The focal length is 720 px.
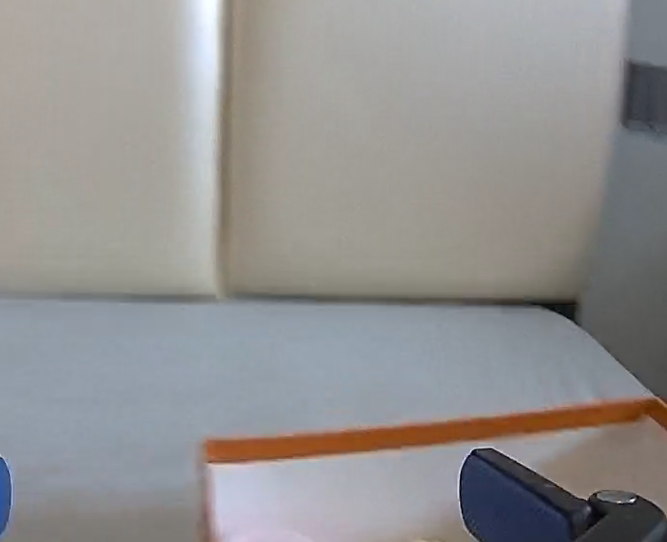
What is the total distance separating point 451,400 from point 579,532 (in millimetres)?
559

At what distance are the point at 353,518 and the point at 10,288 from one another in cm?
54.2

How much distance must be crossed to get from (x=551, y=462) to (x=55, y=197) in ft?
1.904

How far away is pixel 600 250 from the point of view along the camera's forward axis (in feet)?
3.156

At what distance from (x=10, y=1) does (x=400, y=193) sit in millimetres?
472

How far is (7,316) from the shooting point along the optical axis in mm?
724

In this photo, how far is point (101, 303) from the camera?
777 mm

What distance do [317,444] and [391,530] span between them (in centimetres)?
9.0

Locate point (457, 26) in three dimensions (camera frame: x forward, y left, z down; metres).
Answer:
(0.737, -0.138, -0.261)

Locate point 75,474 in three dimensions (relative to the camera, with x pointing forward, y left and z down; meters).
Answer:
(0.503, 0.192, 0.154)

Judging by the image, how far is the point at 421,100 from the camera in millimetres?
763

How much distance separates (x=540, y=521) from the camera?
0.108 m

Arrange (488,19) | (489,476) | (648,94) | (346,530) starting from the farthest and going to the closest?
(648,94) > (488,19) > (346,530) > (489,476)

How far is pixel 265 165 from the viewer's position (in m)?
0.768

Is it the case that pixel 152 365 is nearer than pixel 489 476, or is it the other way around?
pixel 489 476

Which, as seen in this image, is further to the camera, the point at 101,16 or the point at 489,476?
the point at 101,16

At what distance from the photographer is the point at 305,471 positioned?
40.3 centimetres

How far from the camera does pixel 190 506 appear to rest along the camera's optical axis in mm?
484

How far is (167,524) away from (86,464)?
9.5 centimetres

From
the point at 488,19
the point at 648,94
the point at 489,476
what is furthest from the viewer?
the point at 648,94

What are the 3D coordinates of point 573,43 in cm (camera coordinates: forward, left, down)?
(76.0, -27.8, -25.5)

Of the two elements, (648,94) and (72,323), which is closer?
(72,323)

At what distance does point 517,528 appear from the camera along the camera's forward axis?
11.5 centimetres
